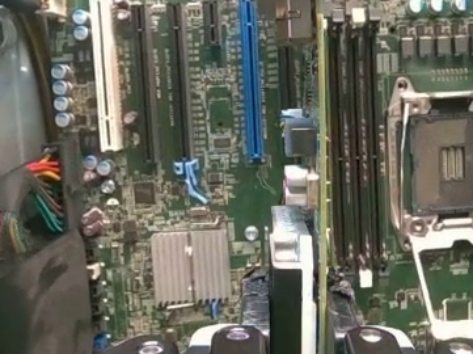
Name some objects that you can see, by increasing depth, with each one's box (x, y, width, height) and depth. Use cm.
1. multicolored wire bundle: [26, 155, 38, 78]; 27.3 cm
2. black memory slot: [166, 3, 27, 157]; 29.2 cm
3. black memory slot: [130, 5, 30, 159]; 29.3 cm
4. black memory slot: [328, 24, 22, 241]; 29.7 cm
5. black memory slot: [278, 46, 19, 63]; 29.9 cm
6. black memory slot: [351, 28, 25, 237]; 29.9 cm
7. black memory slot: [363, 24, 21, 236]; 30.0 cm

